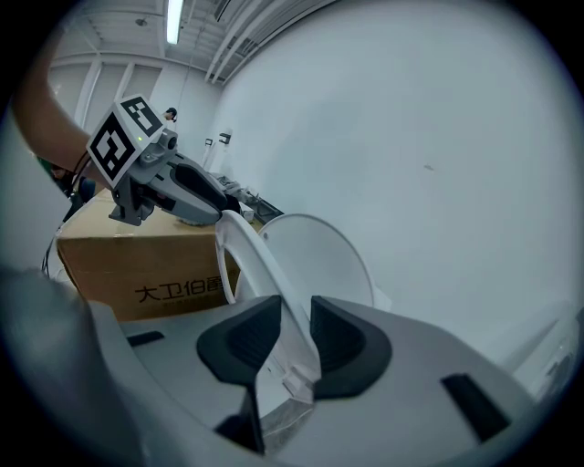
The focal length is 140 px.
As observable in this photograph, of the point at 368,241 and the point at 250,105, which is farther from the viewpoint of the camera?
the point at 250,105

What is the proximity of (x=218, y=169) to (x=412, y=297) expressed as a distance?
76.86 inches

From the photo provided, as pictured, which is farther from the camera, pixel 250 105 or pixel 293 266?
pixel 250 105

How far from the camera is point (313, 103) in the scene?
1.701ft

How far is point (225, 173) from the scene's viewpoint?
1268 millimetres

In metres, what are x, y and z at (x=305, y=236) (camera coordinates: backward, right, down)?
(-0.268, 0.019, 0.012)

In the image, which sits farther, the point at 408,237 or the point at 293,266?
the point at 408,237

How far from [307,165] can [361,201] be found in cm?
28.7

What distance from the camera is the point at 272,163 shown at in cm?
72.5

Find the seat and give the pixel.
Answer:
[248,260]

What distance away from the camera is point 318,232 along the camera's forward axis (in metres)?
0.250

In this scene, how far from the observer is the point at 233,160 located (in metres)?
1.151

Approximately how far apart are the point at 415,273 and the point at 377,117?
501mm

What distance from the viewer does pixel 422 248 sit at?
0.947ft

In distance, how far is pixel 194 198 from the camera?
141mm

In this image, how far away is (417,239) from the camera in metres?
0.298

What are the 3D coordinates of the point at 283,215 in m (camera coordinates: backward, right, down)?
(-0.313, -0.028, -0.034)

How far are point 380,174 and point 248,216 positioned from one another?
52.1cm
